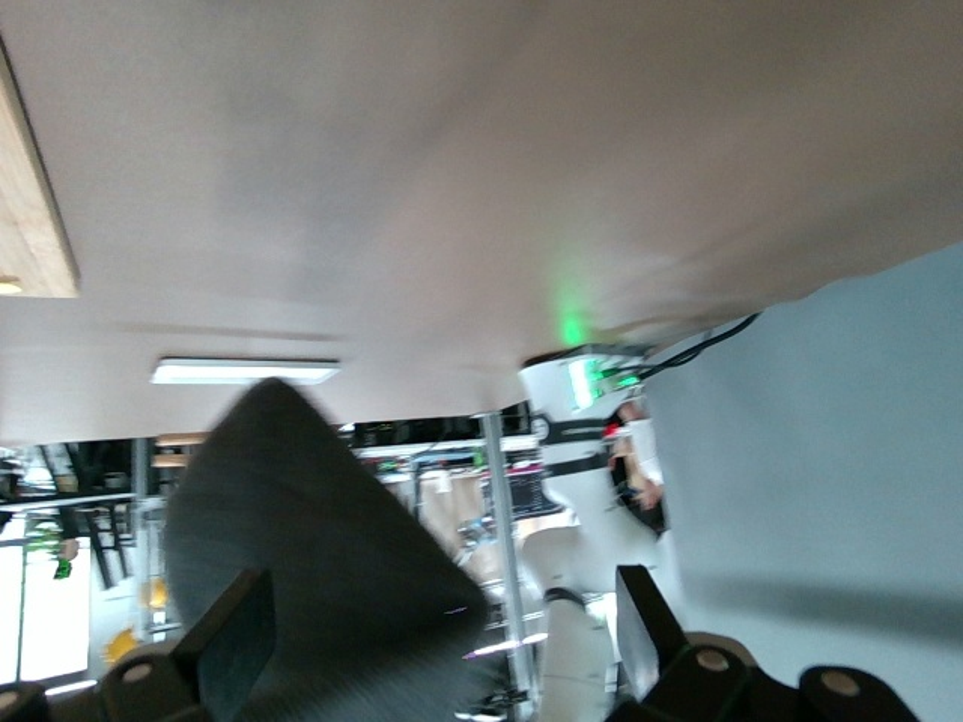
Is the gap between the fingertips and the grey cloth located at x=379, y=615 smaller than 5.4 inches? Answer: yes
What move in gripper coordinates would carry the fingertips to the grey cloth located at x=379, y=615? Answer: 1.1 inches to the left, then 1.7 inches down, then 2.1 inches forward
